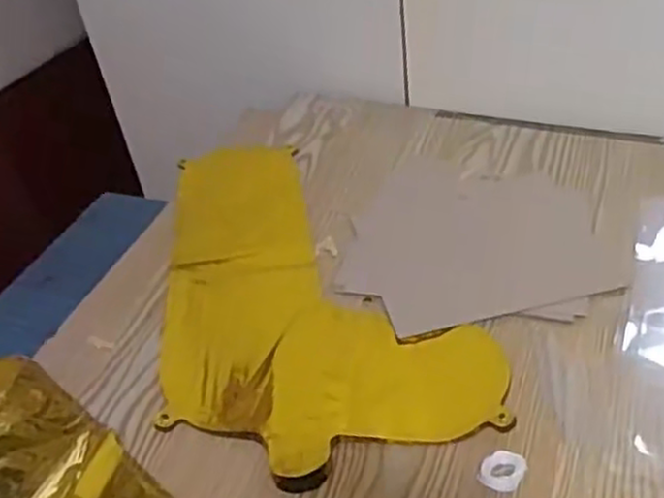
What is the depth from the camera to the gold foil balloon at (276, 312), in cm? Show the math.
Edge pixels: (158, 368), (510, 368)
Physical size across the view ≈ 29.8 cm
Size in the image = 510 - 158 = 352 px
Focal length ≈ 720 px
Distance = focal length · physical size / size in the image = 720 · 29.8 / 352 = 61.0 cm
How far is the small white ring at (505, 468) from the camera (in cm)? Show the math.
Edge pixels: (481, 462), (522, 479)
Physical size across the view ≈ 2.8 cm
Size in the image = √((522 - 481)² + (479 - 462)²) = 44 px
Distance = focal length · physical size / size in the image = 720 · 2.8 / 44 = 45.8 cm
